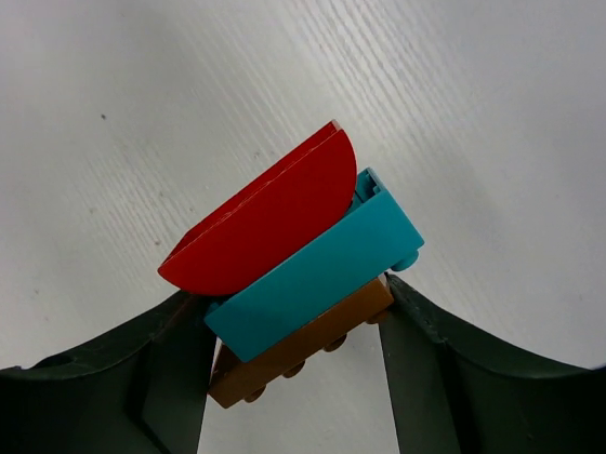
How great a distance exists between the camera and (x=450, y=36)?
20.0cm

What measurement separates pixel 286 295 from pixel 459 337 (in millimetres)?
49

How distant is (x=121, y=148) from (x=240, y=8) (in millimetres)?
93

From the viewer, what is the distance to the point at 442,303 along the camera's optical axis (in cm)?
20.6

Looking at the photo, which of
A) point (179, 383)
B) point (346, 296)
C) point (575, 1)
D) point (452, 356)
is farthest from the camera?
point (575, 1)

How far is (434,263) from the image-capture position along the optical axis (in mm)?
205

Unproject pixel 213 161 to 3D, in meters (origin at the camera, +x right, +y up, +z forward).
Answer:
(-0.045, 0.033, 0.212)

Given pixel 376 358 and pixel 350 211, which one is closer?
pixel 350 211

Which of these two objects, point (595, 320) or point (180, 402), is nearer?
point (180, 402)

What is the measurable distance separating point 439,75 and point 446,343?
155 mm

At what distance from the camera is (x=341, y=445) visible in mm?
213

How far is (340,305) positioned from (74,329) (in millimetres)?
170

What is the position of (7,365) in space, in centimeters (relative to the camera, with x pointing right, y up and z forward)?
(-16.2, -7.6, 22.9)

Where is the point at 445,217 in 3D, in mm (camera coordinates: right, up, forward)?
(68, 4, 204)

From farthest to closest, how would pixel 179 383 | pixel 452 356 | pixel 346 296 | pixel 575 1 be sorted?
pixel 575 1
pixel 346 296
pixel 179 383
pixel 452 356

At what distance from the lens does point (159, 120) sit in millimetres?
214

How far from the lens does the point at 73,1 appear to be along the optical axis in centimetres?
21.5

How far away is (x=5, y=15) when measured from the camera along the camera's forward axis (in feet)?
0.719

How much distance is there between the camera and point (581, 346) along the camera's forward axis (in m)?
0.200

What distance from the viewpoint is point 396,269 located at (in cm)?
11.9

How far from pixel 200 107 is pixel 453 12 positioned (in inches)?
5.10

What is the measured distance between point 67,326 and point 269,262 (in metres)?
0.163

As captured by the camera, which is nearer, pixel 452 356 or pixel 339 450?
pixel 452 356
